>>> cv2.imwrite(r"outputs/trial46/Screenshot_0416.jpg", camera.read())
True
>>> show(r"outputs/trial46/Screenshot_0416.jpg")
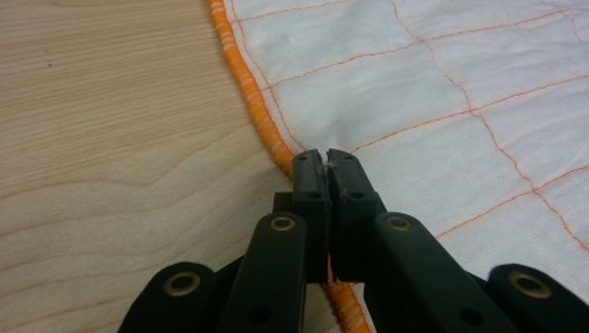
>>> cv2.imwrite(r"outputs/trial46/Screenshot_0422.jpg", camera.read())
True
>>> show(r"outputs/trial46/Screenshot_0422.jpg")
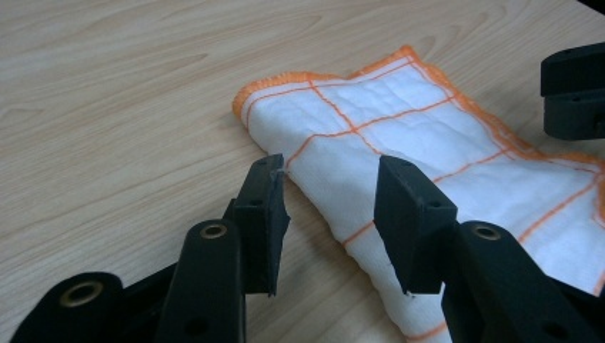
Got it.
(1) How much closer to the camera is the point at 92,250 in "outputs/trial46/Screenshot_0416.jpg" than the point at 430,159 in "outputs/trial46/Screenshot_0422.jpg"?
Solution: 0.06 m
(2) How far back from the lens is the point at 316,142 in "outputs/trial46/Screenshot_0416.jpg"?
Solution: 0.12 m
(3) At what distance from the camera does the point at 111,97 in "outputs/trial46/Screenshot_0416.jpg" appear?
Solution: 0.12 m
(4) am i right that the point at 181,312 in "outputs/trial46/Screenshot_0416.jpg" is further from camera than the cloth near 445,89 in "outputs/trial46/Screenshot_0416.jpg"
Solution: Nope
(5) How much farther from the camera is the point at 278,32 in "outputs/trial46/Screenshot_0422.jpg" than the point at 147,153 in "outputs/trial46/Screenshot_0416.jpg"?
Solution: 0.10 m
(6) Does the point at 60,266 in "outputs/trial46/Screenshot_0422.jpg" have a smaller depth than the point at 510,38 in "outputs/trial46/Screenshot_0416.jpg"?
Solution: Yep
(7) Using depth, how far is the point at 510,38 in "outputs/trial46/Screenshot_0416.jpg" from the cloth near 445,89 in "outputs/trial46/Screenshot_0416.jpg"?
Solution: 0.06 m
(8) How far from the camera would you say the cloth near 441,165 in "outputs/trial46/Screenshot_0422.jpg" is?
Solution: 0.16 m
